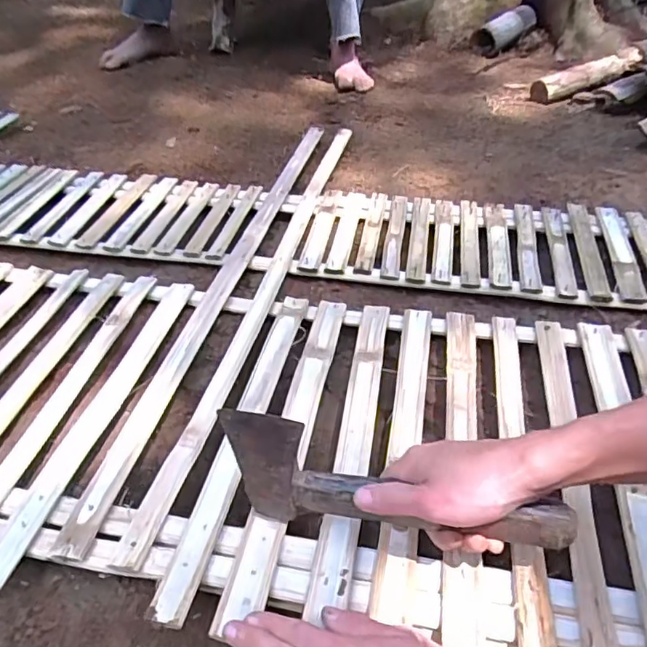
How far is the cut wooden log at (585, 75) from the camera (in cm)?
128.6
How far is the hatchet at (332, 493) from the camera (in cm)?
43.0
